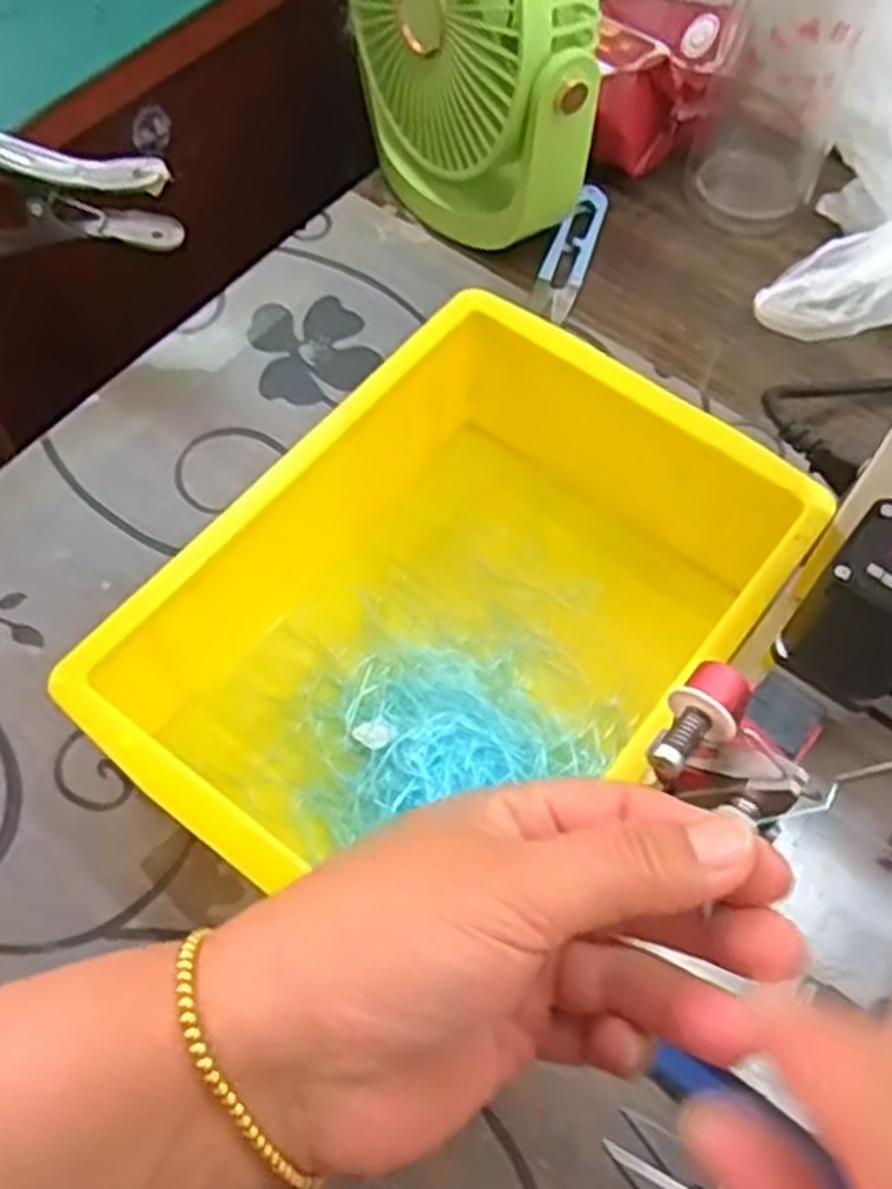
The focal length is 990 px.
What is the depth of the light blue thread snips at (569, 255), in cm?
53.1
